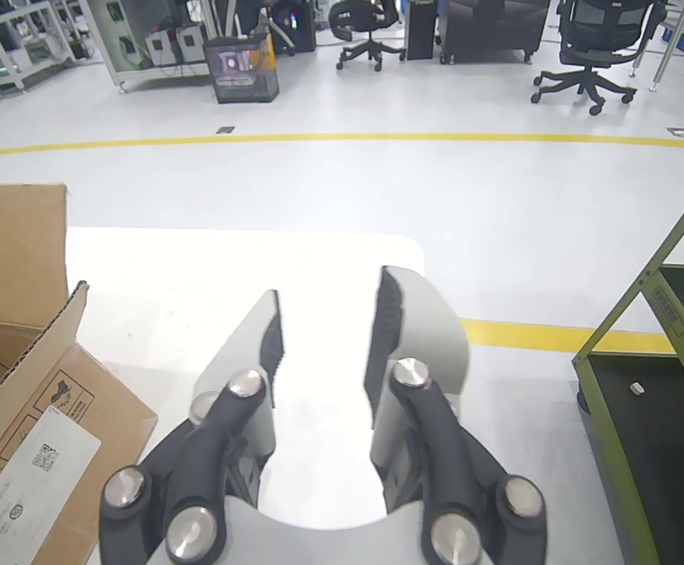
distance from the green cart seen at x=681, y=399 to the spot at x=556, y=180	1030 millimetres.
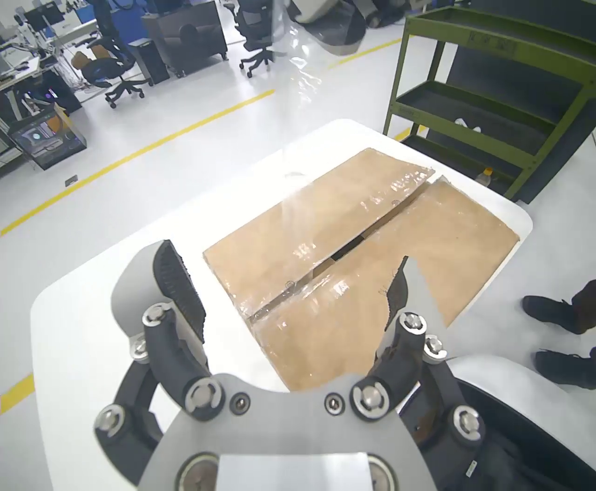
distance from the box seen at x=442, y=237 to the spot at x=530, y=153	999 millimetres.
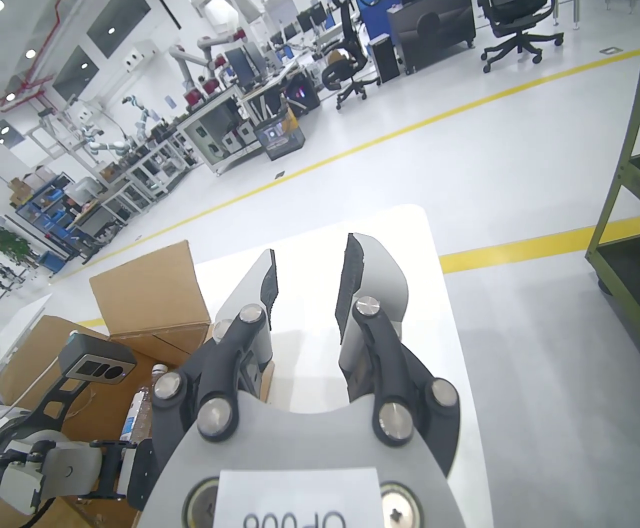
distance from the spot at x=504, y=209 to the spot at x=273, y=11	6316 millimetres.
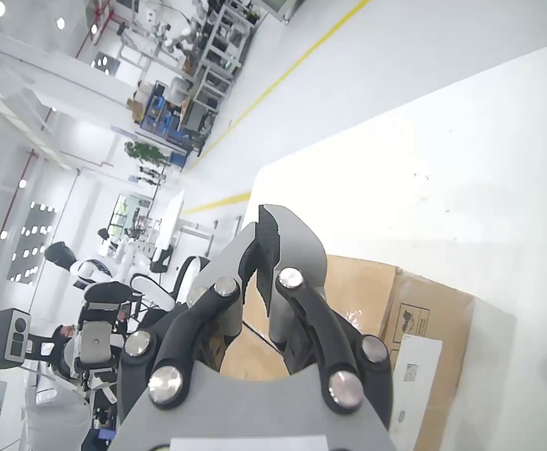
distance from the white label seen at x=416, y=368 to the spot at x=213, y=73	5040 millimetres.
